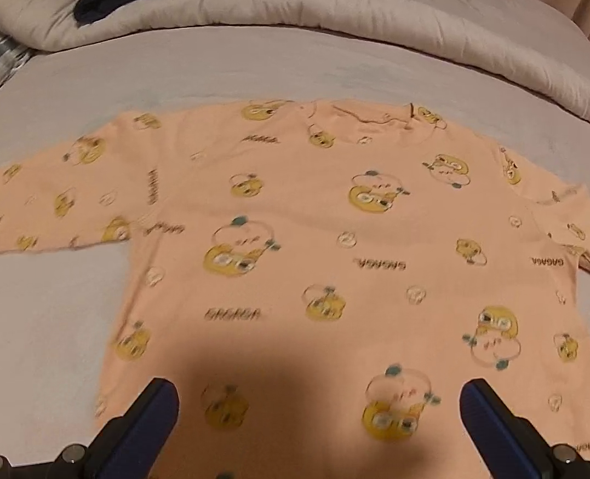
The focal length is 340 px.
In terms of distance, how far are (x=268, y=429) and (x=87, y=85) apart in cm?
41.1

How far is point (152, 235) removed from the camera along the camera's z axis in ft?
0.663

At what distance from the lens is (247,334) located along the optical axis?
0.170 m

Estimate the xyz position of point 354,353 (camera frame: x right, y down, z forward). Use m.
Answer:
(0.030, 0.059, 0.166)

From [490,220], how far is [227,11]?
1.397 ft

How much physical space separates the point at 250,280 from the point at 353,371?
7.5 centimetres

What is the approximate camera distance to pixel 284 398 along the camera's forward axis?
15.2 centimetres

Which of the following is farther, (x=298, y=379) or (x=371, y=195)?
(x=371, y=195)

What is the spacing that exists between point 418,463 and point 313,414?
0.061 m

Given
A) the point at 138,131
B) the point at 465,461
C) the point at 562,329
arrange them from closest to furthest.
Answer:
the point at 465,461
the point at 562,329
the point at 138,131

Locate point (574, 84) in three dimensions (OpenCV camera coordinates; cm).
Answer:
(44.5, -28.3, 37.1)

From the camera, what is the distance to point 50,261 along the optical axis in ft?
0.617

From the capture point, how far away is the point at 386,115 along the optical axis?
288 millimetres

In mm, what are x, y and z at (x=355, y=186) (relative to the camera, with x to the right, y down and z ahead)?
(42, -38, 234)

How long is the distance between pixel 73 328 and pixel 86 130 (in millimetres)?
201

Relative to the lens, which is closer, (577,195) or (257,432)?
(257,432)

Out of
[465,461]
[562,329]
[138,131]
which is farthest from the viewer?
[138,131]

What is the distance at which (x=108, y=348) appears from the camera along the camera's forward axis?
0.520ft

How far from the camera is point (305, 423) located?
0.475ft

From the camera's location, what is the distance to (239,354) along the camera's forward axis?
163 millimetres

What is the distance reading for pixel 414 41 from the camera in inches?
15.05

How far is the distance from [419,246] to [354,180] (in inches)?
2.64

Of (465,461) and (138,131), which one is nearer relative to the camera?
(465,461)
